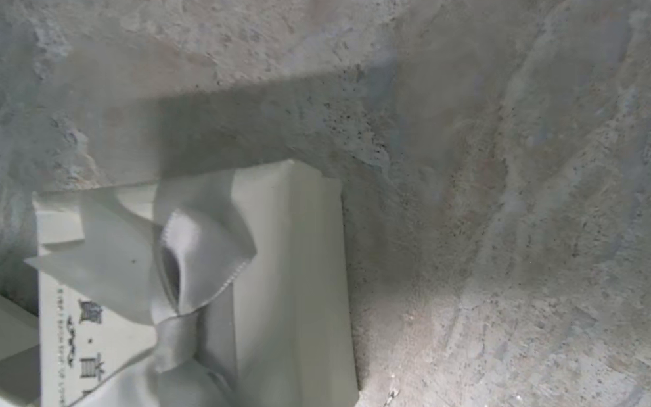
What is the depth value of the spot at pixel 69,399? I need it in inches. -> 4.7 inches
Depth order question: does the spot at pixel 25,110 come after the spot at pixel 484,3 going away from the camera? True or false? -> true
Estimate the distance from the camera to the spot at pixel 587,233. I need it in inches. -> 5.2 inches
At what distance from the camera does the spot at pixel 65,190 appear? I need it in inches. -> 7.4 inches
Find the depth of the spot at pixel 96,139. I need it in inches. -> 7.3 inches
